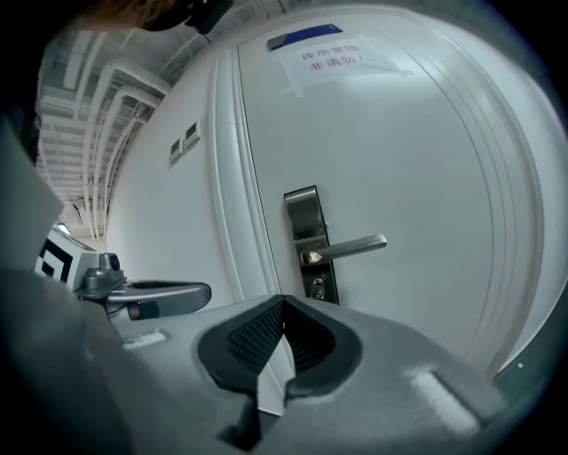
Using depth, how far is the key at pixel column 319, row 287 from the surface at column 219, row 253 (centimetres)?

26.2 cm

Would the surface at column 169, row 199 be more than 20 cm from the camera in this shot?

yep

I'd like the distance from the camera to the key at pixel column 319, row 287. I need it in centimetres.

25.2 cm

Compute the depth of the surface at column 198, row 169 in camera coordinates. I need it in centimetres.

35.2 cm

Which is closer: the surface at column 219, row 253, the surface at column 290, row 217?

the surface at column 290, row 217

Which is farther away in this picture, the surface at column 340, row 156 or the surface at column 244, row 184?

the surface at column 244, row 184

